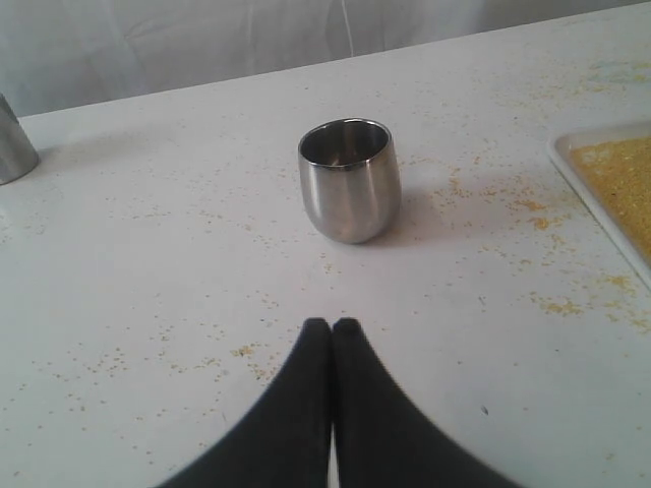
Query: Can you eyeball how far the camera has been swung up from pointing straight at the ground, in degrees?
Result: approximately 50 degrees
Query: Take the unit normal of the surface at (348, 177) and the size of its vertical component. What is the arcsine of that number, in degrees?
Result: approximately 5 degrees
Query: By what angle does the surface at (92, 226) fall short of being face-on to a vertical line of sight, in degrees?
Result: approximately 0 degrees
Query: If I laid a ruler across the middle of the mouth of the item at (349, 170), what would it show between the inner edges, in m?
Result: approximately 0.06 m
